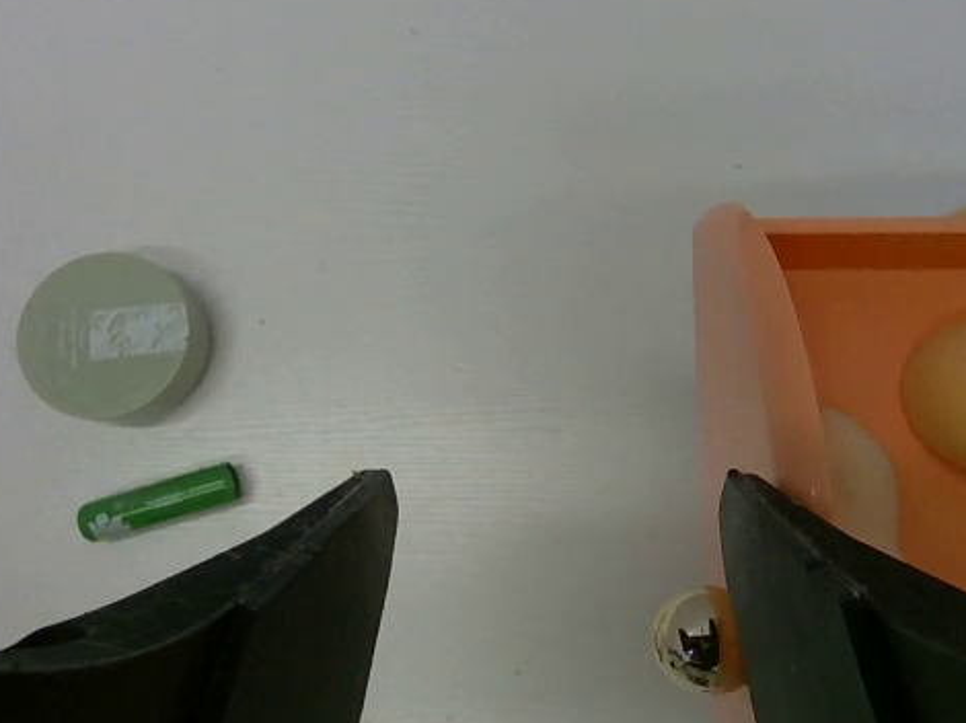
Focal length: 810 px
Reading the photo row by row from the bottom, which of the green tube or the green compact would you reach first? the green tube
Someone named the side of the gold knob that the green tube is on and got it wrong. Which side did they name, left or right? right
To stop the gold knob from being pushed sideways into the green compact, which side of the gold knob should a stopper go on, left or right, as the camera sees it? left
